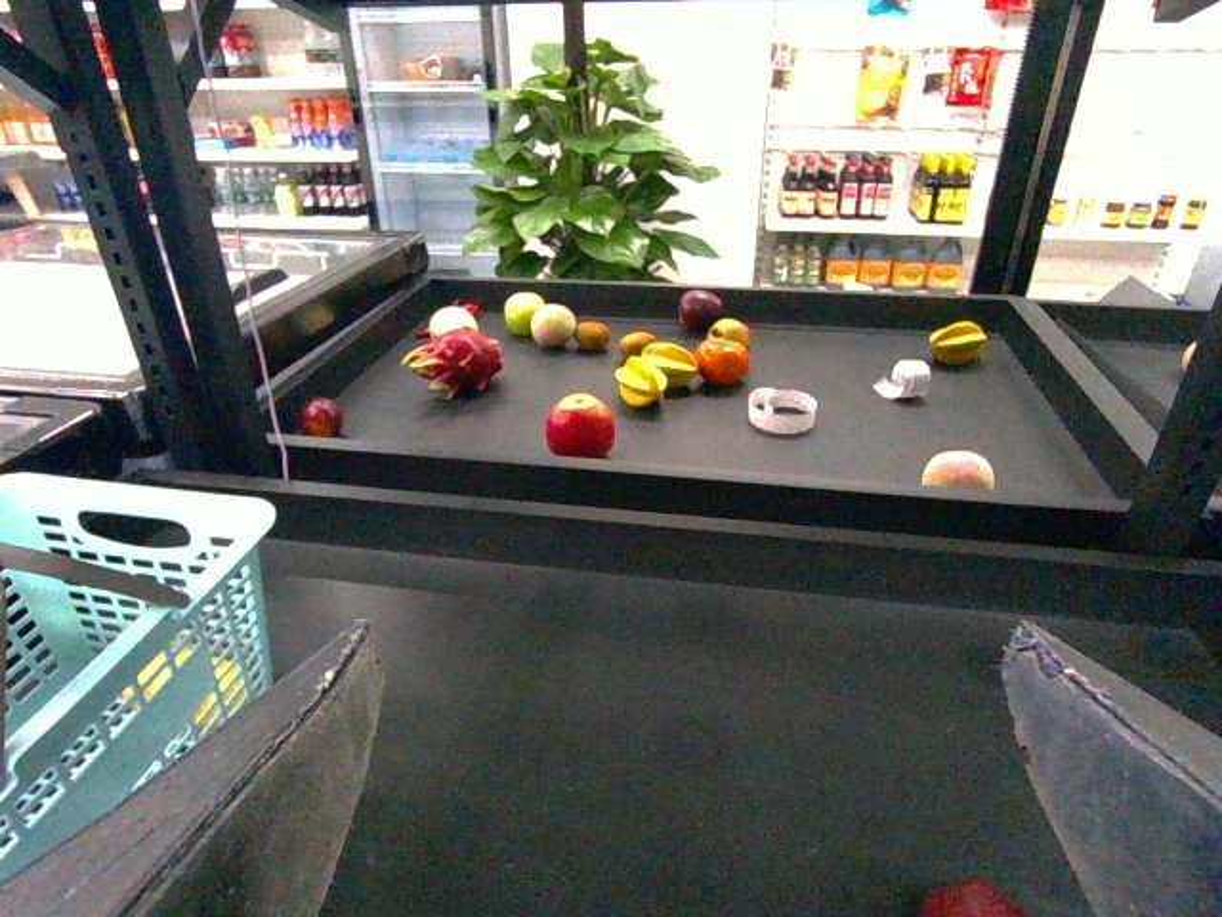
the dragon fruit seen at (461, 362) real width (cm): 9
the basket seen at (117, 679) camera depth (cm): 45
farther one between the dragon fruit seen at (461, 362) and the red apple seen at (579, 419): dragon fruit
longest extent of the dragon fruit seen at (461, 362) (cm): 14
